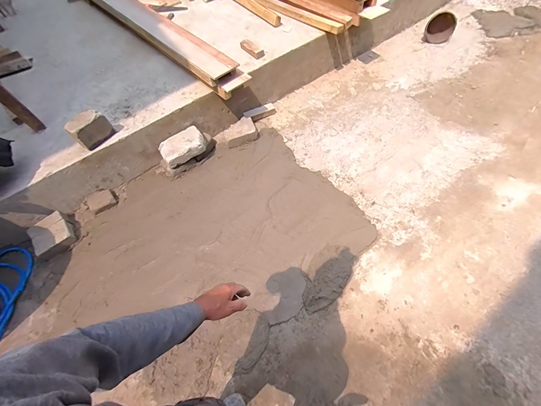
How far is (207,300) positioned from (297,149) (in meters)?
1.555

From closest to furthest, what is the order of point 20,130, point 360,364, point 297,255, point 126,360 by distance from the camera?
point 126,360 → point 360,364 → point 297,255 → point 20,130

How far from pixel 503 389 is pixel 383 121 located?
1.700m

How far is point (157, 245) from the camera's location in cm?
160.2

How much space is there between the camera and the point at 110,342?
1.259ft

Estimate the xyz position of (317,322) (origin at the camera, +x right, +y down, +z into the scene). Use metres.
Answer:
(0.233, 0.589, 1.297)

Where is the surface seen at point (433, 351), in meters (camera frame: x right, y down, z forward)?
(0.755, 0.689, 1.222)

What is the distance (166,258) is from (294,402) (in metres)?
0.995

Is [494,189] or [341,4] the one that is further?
[341,4]

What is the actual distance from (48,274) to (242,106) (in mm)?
1688

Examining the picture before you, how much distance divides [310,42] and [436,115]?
3.750 feet

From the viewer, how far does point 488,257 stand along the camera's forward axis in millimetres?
1423

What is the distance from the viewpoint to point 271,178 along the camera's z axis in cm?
182.6

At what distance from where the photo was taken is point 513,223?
1.526 meters

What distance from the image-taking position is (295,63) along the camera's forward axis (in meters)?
2.151

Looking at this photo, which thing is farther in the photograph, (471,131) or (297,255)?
(471,131)

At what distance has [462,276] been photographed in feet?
4.469

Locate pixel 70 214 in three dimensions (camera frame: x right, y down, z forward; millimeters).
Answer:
(-1351, 79, 1780)

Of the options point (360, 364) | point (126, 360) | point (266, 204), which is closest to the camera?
point (126, 360)

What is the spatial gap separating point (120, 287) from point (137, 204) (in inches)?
21.24

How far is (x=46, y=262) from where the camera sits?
1.600m

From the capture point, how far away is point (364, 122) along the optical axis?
2.061 metres

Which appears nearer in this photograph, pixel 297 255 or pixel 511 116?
pixel 297 255
